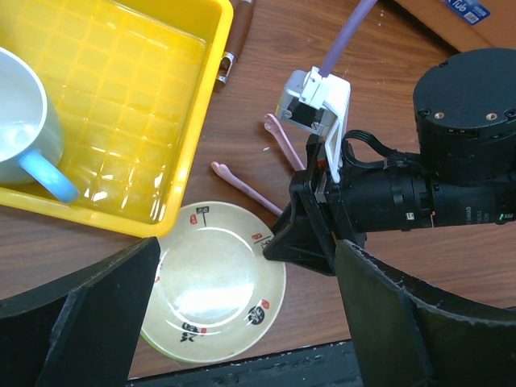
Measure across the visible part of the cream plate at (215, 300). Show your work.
Real size ≈ 15.0 cm
Edge pixels: (203, 362), (233, 205)
Apparent size = √((233 - 203)² + (362 - 205)²) = 160 px
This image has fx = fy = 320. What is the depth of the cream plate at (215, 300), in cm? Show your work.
Depth = focal length × real size / apparent size = 320 × 15.0 / 160 = 30.0 cm
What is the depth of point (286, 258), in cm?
30.4
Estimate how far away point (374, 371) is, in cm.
10.0
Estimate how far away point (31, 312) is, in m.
0.068
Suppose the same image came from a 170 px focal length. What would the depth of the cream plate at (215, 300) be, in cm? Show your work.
Depth = focal length × real size / apparent size = 170 × 15.0 / 160 = 15.9 cm
